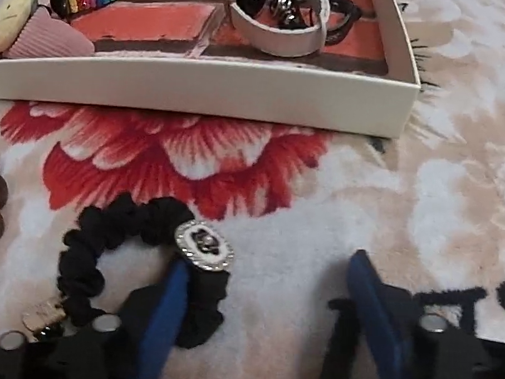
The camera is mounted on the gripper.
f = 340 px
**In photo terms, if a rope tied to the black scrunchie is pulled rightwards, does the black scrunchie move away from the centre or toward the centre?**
toward the centre

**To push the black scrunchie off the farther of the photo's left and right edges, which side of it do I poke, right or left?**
left

